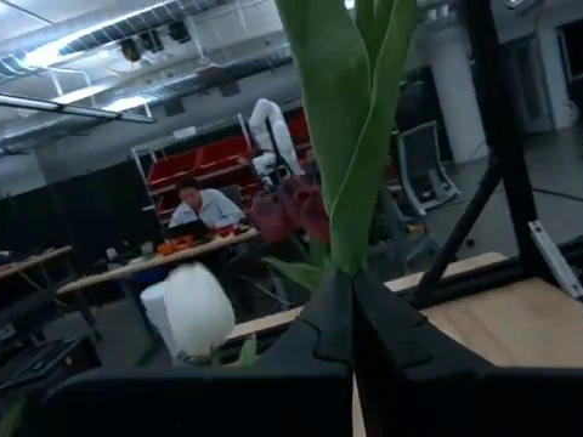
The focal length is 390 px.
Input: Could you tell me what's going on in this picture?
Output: Dark gripper fingers are up close to a big green leaf, with red and white tulips nearby and a person sitting at a workbench in a dim workshop behind.
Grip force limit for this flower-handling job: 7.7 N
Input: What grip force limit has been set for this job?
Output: 7.7 N
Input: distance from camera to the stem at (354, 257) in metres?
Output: 0.11 m
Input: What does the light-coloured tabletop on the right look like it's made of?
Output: Wood
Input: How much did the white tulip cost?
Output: The photo doesn't show what the white tulip cost.
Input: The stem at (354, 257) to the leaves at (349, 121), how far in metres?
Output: 0.04 m
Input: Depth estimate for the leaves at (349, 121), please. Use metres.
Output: 0.11 m
